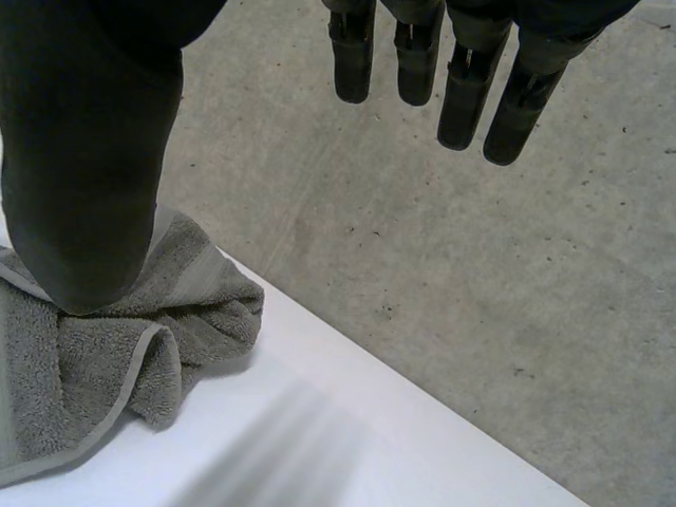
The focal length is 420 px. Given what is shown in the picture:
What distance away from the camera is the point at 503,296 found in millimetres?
583

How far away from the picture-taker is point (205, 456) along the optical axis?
343 mm

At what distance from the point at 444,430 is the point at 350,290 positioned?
23.9 cm

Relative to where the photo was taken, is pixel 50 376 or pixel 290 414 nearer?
pixel 50 376

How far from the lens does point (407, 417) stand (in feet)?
1.79

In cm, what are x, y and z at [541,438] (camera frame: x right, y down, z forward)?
(29.4, 26.8, 58.5)

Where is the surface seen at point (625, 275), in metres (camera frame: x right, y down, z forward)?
(0.375, 0.032, 0.530)

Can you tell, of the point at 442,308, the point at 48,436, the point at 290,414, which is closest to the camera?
the point at 48,436

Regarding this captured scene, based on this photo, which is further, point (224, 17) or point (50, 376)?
point (224, 17)

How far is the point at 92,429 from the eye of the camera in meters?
0.30

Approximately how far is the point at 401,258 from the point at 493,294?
13.9 centimetres

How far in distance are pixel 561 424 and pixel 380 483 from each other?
1.024 feet

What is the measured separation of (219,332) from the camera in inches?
16.81

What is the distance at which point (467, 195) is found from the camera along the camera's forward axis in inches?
23.05

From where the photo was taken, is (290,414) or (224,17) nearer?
(290,414)

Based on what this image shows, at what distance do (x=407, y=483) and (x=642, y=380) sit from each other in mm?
347

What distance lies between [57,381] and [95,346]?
1.41 inches

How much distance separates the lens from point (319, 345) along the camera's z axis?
60.3 centimetres

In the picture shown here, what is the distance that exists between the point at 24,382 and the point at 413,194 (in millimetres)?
494

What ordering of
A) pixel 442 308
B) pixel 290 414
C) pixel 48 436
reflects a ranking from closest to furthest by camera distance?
pixel 48 436 < pixel 290 414 < pixel 442 308

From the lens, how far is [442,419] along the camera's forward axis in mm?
584

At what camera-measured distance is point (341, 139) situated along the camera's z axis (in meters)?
0.64

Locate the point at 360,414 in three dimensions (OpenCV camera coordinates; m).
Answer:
(0.032, 0.199, 0.502)
